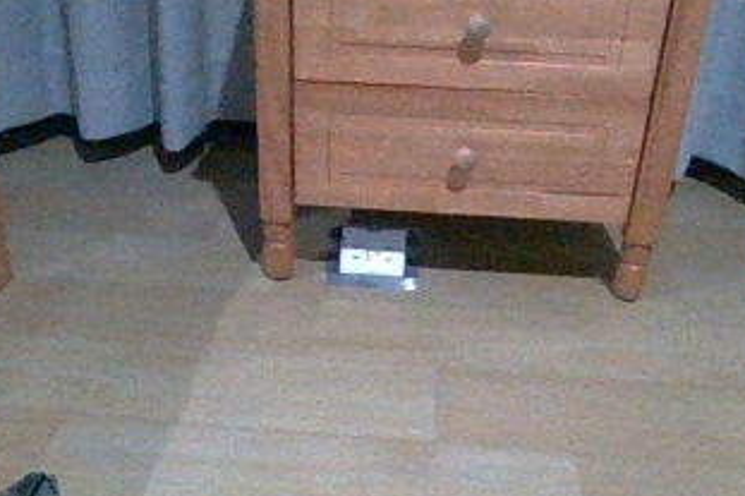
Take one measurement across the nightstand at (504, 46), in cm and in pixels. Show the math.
Physical size: about 43.1 cm
Opposite edges: (257, 31), (697, 59)
Apparent size = sqrt((697 - 257)^2 + (59 - 31)^2) = 441 px
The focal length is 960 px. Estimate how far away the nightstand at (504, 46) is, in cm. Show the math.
Distance = focal length * physical size / apparent size = 960 * 43.1 / 441 = 93.8 cm
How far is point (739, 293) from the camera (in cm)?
114.5
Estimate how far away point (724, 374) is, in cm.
100.8
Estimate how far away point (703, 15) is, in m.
0.906
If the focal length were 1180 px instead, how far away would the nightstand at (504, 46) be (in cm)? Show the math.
Distance = focal length * physical size / apparent size = 1180 * 43.1 / 441 = 115.3 cm
